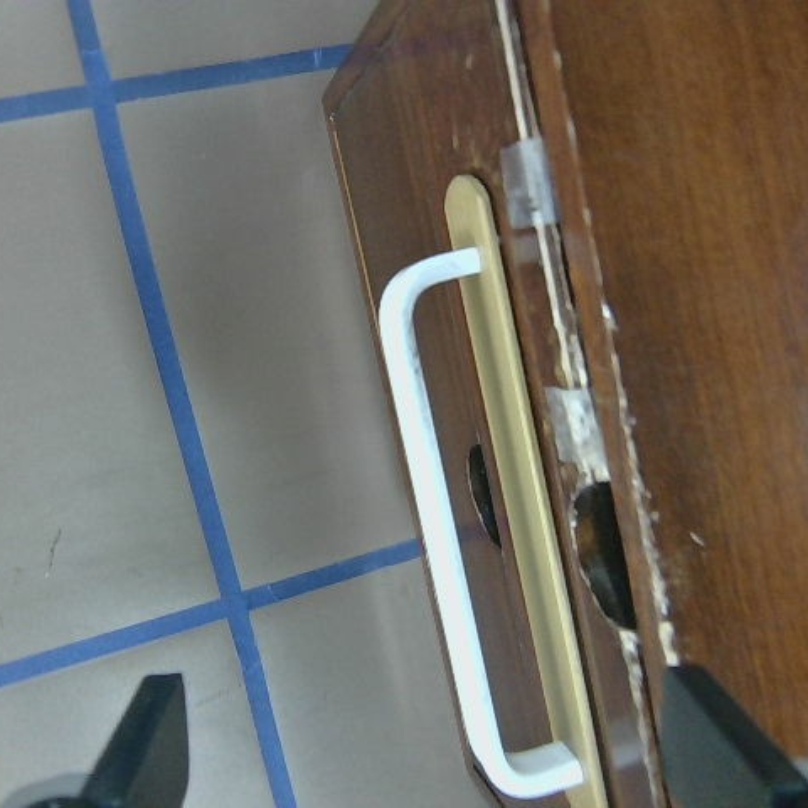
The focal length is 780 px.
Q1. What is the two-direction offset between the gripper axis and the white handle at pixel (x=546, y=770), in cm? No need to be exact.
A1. right by 4 centimetres; down by 6 centimetres

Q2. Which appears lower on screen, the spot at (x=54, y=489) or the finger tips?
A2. the finger tips

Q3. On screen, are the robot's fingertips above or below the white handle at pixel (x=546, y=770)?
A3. above

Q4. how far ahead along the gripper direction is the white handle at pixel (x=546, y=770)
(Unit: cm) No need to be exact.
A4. approx. 7 centimetres

